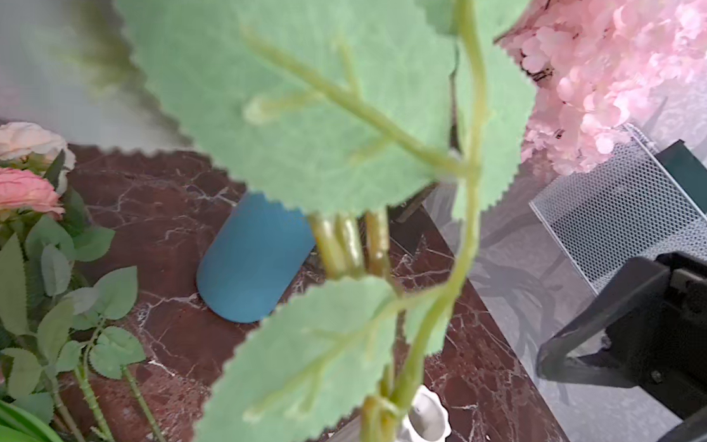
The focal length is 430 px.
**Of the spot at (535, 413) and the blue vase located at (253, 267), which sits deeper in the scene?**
the spot at (535, 413)

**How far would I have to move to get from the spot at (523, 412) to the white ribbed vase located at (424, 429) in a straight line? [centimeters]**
44.5 centimeters

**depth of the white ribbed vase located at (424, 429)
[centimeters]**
34.8 centimeters

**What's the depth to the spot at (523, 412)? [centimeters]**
69.7 centimeters

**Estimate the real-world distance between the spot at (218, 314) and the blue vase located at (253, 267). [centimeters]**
8.7 centimeters

